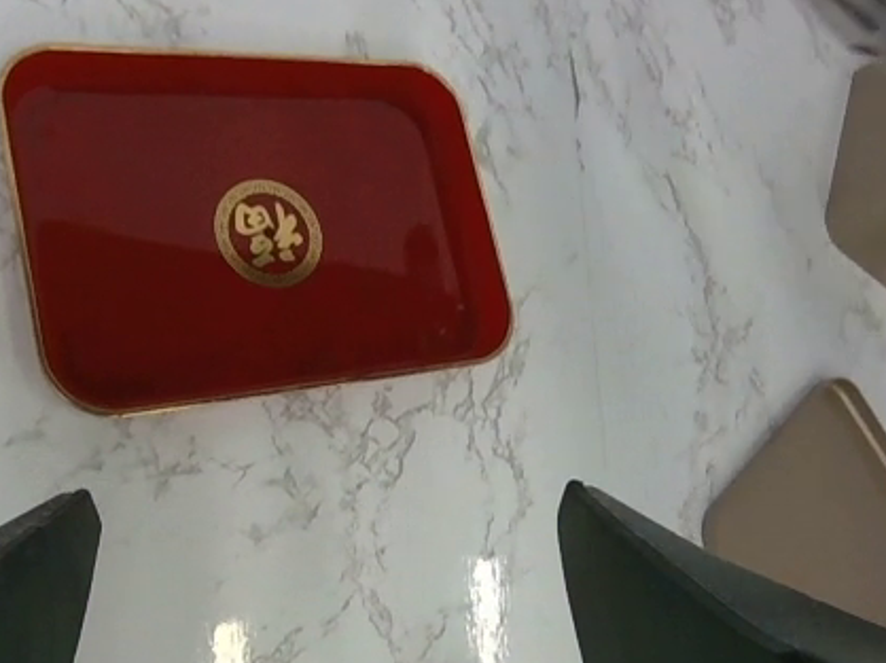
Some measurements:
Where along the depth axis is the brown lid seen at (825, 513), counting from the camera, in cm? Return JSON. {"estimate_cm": 53.8}
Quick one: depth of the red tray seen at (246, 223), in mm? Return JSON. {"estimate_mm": 402}
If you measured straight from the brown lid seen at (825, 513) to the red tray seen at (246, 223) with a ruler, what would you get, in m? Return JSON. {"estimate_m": 0.419}
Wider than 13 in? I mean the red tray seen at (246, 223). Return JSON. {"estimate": false}
